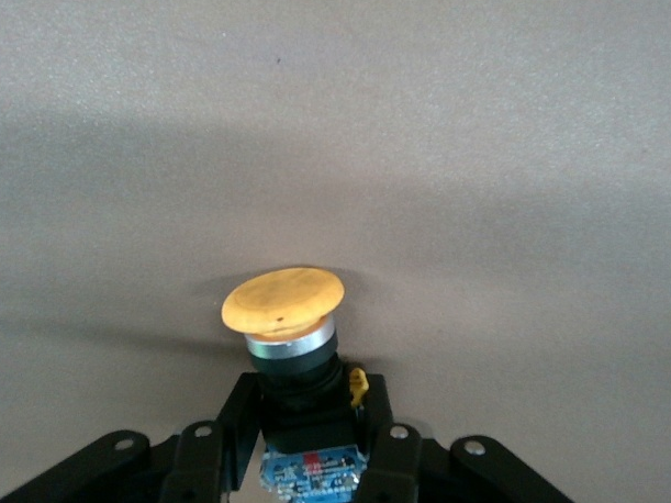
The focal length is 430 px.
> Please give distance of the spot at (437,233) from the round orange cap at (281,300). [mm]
about 60 mm
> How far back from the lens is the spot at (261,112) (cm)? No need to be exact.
about 14 cm
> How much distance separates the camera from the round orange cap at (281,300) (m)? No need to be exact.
about 0.12 m
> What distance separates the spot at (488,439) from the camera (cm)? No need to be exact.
about 11 cm
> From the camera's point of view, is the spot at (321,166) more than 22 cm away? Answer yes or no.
no
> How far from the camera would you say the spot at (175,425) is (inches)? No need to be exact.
about 7 in
